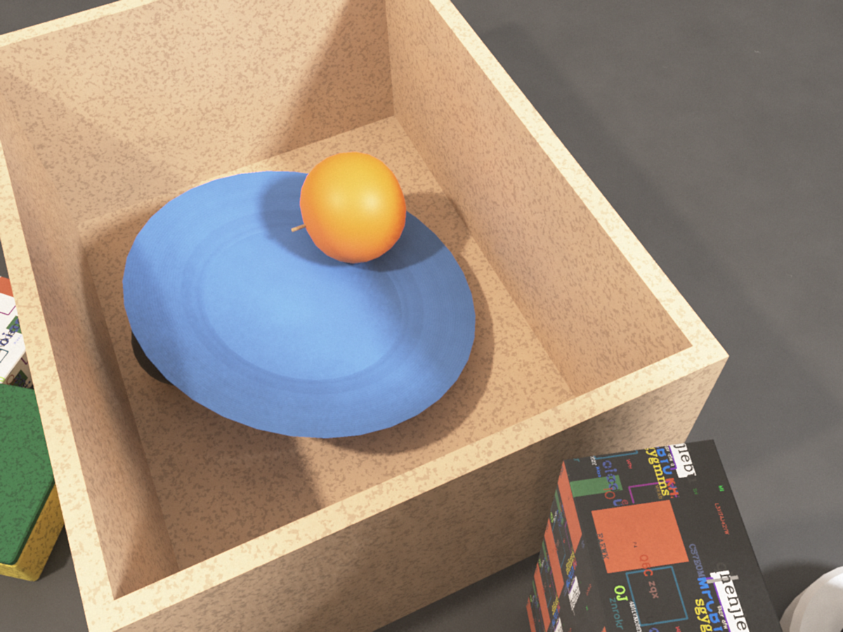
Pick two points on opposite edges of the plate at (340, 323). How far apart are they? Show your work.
Actual span ≈ 22.9 cm
Endpoints: (133, 245), (462, 369)
Apparent span = sqrt((462 - 133)^2 + (369 - 245)^2) = 352 px
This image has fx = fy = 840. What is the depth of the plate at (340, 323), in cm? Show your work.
Depth = focal length * actual span / apparent span = 840 * 22.9 / 352 = 54.6 cm
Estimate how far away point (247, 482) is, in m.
0.545
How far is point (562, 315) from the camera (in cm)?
53.8
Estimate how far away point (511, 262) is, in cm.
59.0
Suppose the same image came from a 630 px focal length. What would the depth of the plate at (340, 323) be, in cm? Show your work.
Depth = focal length * actual span / apparent span = 630 * 22.9 / 352 = 41.0 cm
